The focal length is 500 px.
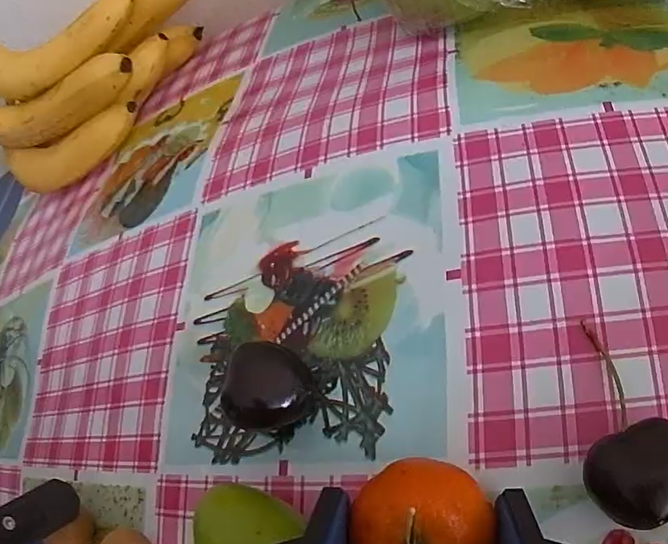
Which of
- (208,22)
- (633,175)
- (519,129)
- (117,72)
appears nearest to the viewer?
(633,175)

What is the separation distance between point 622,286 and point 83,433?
237 millimetres

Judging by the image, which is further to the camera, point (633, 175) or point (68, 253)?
point (68, 253)

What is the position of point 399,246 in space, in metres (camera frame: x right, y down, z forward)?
(0.023, -0.009, 0.173)

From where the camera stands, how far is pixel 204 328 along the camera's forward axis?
0.656 feet

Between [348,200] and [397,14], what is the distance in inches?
4.57

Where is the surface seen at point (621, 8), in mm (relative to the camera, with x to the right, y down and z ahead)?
(130, -139, 190)

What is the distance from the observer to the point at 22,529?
0.142m

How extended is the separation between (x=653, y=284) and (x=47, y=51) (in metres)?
0.396

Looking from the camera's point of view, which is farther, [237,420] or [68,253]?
[68,253]

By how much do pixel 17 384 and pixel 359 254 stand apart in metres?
0.243

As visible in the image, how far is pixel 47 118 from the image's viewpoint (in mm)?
315

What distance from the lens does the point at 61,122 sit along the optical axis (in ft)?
1.038

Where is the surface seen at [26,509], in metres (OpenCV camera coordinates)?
(-0.124, 0.081, 0.148)

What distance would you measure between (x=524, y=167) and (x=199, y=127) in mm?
198

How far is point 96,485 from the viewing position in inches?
7.55

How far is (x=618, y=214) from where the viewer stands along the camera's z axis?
140 millimetres

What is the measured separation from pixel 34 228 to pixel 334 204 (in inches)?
11.96

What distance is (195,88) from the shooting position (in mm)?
327

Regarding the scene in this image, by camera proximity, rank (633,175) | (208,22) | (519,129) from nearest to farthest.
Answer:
(633,175) < (519,129) < (208,22)

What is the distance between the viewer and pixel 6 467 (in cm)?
23.8

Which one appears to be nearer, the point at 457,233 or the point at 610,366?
the point at 610,366

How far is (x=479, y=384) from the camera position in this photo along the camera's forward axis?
0.136 metres
